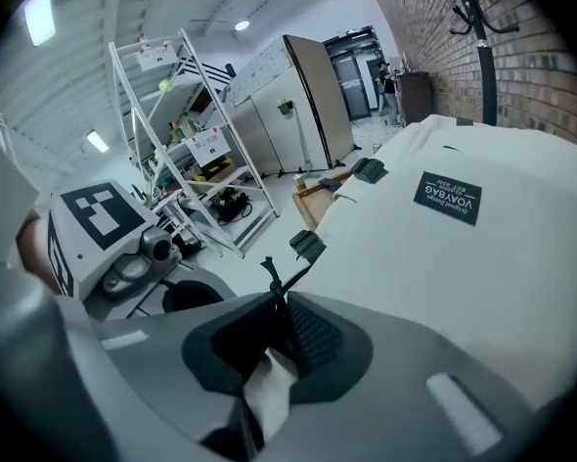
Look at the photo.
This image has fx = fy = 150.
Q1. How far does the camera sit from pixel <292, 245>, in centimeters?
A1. Estimated at 18.0 centimeters.

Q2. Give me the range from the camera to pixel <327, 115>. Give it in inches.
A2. Looks like 63.2 inches.

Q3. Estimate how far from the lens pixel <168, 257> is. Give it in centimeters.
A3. The depth is 10.6 centimeters.

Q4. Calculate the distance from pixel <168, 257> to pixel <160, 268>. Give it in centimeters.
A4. Looks like 1.2 centimeters.

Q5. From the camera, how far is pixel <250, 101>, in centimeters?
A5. It's about 172.1 centimeters away.

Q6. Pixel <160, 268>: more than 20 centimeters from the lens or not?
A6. No

